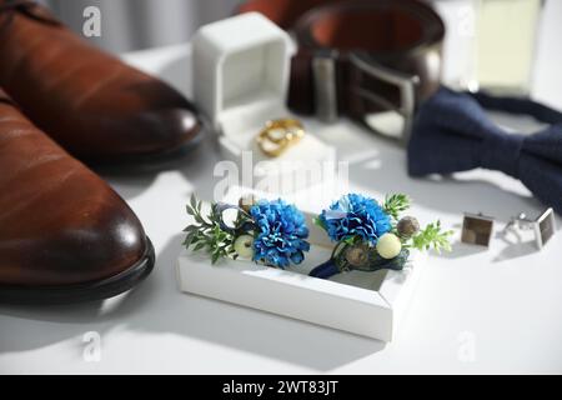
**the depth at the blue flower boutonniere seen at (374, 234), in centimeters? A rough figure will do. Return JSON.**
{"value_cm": 83}

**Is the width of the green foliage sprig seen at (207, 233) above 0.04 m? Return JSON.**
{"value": false}

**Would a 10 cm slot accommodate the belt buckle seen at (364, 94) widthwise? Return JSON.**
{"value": true}

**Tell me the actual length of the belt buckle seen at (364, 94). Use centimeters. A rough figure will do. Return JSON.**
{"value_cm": 7}

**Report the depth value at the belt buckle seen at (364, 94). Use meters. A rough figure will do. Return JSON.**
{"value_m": 1.00}

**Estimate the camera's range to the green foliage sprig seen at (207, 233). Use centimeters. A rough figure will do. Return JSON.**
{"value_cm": 85}

